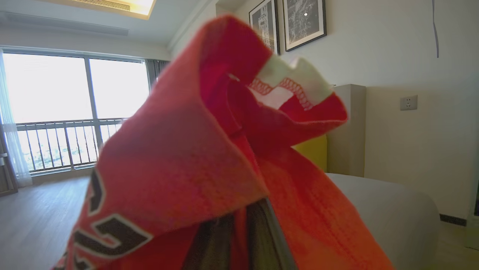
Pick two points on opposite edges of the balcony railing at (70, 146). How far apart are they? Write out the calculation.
Real span ≈ 74.0 cm
Opposite edges: (69, 121), (72, 168)
Span in pixels = √((72 − 69)² + (168 − 121)²) = 47 px
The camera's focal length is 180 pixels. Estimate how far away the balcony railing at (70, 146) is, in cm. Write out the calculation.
Distance = focal length × real span / span in pixels = 180 × 74.0 / 47 = 283.4 cm
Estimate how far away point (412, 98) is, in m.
0.977
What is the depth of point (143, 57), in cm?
313.6
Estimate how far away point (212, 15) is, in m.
2.174
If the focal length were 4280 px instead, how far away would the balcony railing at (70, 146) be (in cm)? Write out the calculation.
Distance = focal length × real span / span in pixels = 4280 × 74.0 / 47 = 6738.7 cm
